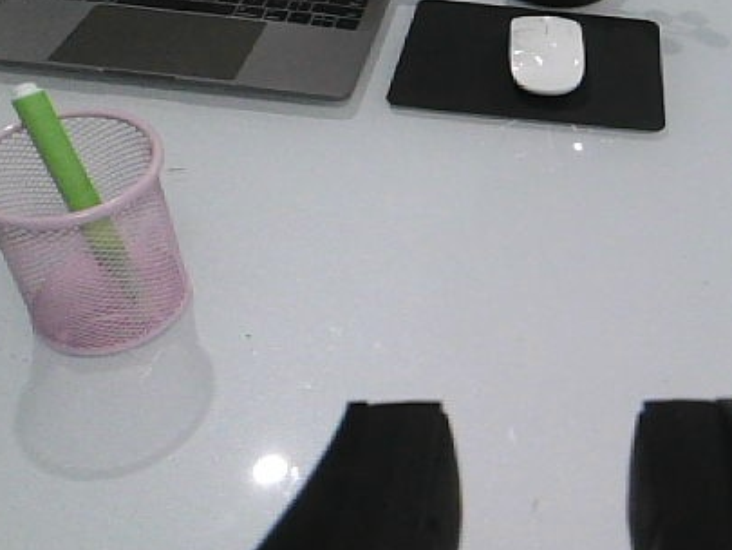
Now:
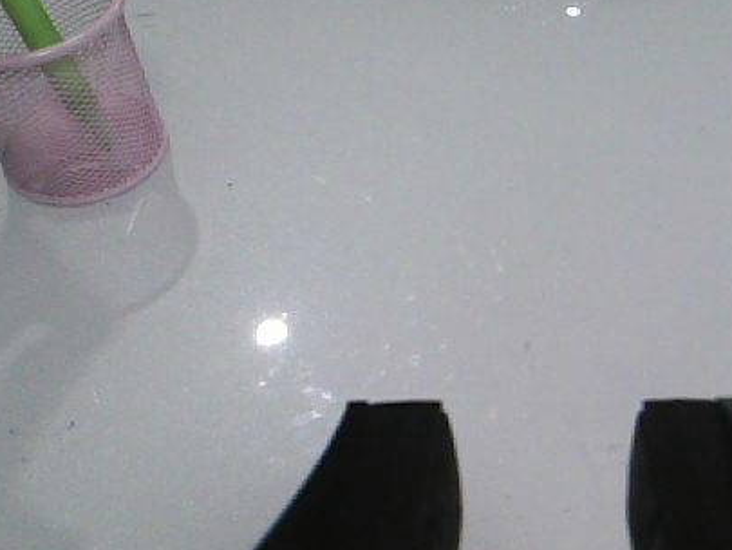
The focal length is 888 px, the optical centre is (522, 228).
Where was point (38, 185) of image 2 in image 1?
[64, 336]
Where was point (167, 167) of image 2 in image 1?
[189, 317]
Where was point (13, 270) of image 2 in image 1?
[35, 420]
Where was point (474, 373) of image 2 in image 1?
[483, 529]
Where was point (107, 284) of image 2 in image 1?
[125, 435]
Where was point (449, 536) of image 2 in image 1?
on the gripper
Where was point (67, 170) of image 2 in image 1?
[95, 322]
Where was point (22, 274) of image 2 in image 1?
[43, 424]
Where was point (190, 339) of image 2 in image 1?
[203, 491]
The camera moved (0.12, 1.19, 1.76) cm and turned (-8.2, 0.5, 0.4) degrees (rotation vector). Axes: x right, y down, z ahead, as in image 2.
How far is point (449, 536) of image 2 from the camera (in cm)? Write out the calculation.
In image 1: it moves with the camera, so can't triangulate
Estimated depth ≈ 9.8 cm
